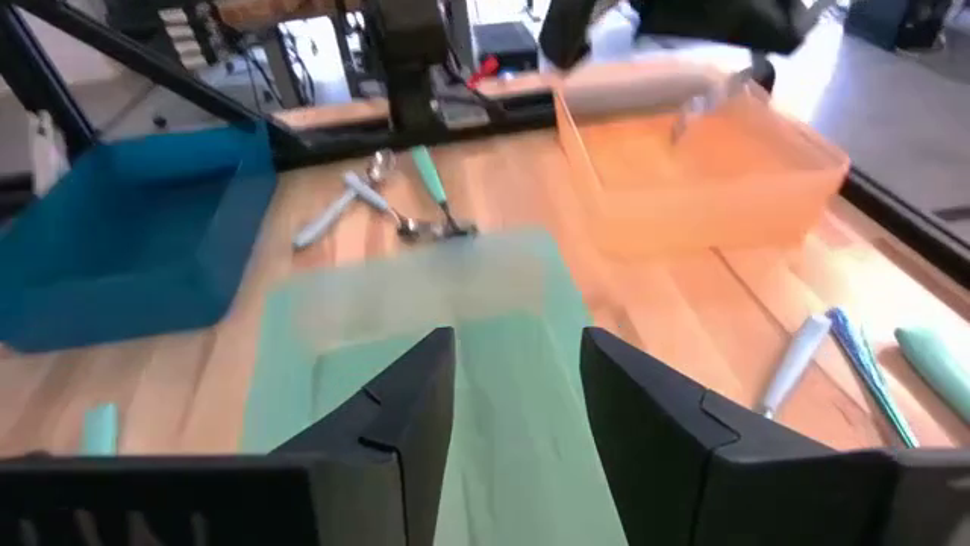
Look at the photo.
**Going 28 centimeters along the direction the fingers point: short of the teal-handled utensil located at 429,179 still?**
Yes

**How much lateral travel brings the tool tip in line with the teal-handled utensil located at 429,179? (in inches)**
2.6 inches to the left

